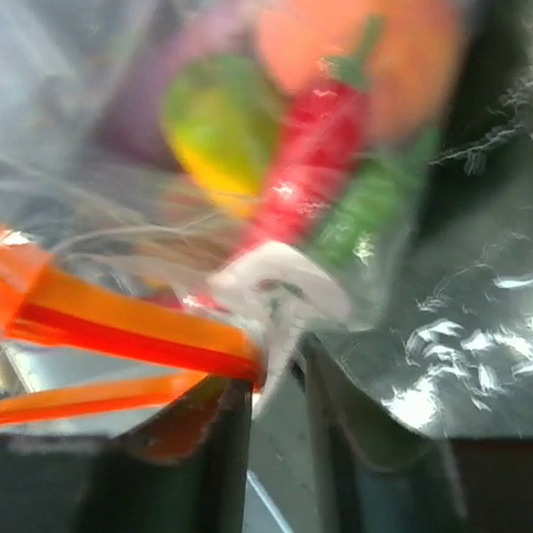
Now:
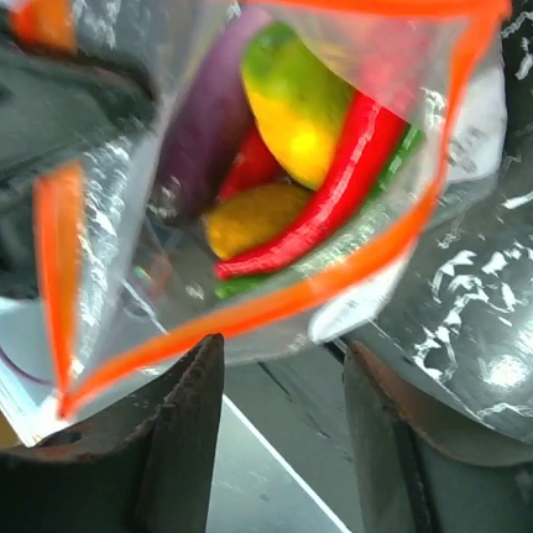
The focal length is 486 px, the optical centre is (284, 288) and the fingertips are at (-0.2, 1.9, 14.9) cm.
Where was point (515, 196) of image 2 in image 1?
[507, 274]
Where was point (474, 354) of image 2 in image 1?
[438, 425]
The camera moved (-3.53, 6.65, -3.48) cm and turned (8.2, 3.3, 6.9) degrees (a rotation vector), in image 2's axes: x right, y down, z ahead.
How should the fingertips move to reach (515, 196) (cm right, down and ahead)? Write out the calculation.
Match in image 1: (507, 274)
Lens distortion: small
With the camera's turn undone = (507, 274) rotated by (-8.2, -3.3, -6.9) degrees = (475, 319)
Shift in y = 319 - 196 = 123 px
Pixels from centre = 319 - 288 = 31 px
Depth = (focal length * move down - pixels from centre * move ahead) / shift = (486 * 6.65 - 31 * (-3.48)) / 123 = (3231.9 - (-107.88)) / 123 = 3339.78 / 123 = 27.2 cm
Right of the camera = (x - centre x) * depth / focal length = (515 - 284) * 27.2 / 486 = 12.9 cm
Down from the camera = (y - centre y) * depth / focal length = (196 - 288) * 27.2 / 486 = -5.1 cm
From the fingertips = (right, down, depth) - fingertips = (12.9, -5.1, 27.2) - (-0.2, 1.9, 14.9) = (13.1, -7.0, 12.3) cm
Between the fingers? no
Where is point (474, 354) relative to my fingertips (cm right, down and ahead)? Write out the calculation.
Match in image 1: (438, 425)
Lens distortion: small
With the camera's turn undone = (438, 425) rotated by (-8.2, -3.3, -6.9) degrees = (434, 481)
Shift in y = 481 - 354 = 127 px
Pixels from centre = 481 - 288 = 193 px
Depth = (focal length * move down - pixels from centre * move ahead) / shift = (486 * 6.65 - 193 * (-3.48)) / 127 = (3231.9 - (-671.64)) / 127 = 3903.54 / 127 = 30.7 cm
Right of the camera = (x - centre x) * depth / focal length = (474 - 284) * 30.7 / 486 = 12.0 cm
Down from the camera = (y - centre y) * depth / focal length = (354 - 288) * 30.7 / 486 = 4.2 cm
From the fingertips = (right, down, depth) - fingertips = (12.0, 4.2, 30.7) - (-0.2, 1.9, 14.9) = (12.2, 2.3, 15.8) cm
Between the fingers? no
